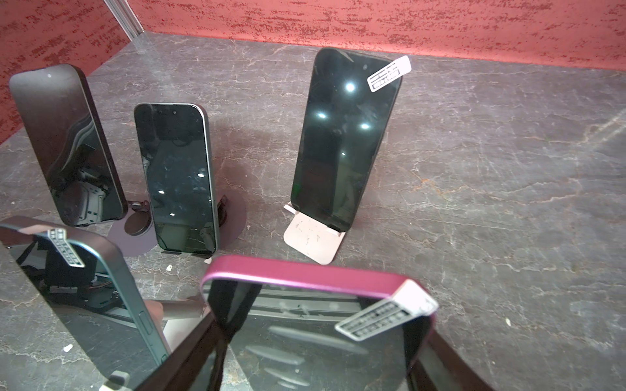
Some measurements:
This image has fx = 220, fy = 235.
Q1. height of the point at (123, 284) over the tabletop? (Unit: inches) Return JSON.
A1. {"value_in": 6.1}

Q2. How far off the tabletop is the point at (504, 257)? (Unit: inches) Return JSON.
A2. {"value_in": 0.0}

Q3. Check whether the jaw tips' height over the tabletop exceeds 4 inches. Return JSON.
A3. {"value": true}

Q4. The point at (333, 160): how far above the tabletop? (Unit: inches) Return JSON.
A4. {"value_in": 4.1}

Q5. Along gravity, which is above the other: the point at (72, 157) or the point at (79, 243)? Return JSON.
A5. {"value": "point at (79, 243)"}

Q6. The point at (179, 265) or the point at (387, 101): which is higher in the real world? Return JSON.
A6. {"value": "point at (387, 101)"}

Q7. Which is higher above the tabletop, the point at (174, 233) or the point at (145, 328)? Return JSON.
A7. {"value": "point at (145, 328)"}

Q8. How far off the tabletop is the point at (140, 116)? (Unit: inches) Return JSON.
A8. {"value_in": 5.3}

